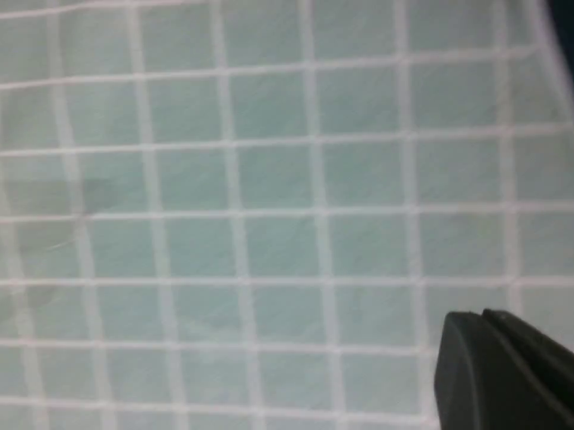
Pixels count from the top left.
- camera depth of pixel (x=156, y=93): 304 millimetres
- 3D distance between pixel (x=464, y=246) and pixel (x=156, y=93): 188 millimetres
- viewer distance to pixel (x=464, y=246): 288 millimetres
